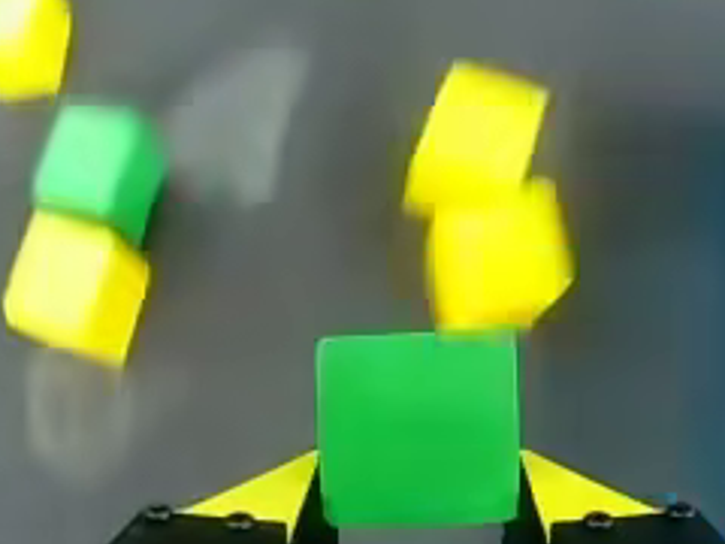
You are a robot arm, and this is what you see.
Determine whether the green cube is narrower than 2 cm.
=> no
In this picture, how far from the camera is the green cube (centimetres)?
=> Approximately 10.7 cm.
